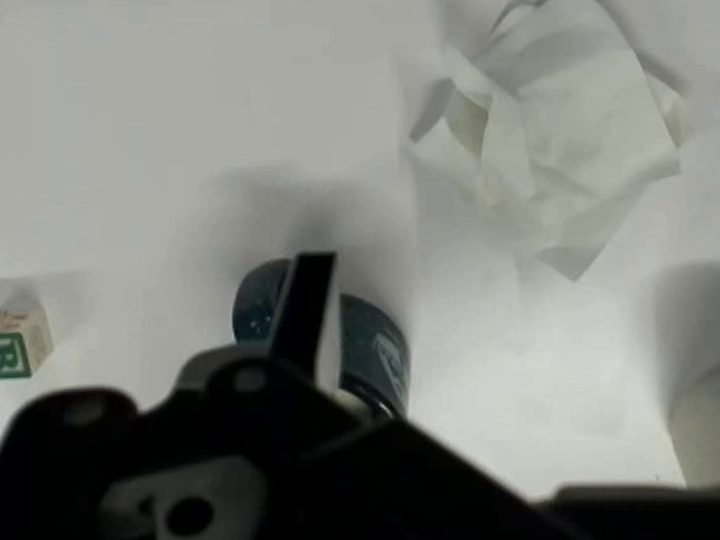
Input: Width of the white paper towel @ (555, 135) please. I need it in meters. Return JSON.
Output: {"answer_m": 0.122}
